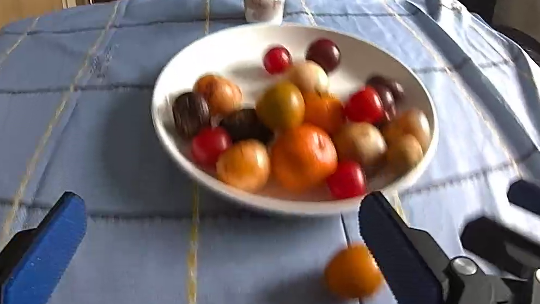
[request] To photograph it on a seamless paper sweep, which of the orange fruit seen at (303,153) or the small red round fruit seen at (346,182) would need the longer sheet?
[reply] The orange fruit.
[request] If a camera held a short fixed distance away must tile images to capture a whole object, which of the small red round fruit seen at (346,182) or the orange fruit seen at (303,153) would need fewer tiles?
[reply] The small red round fruit.
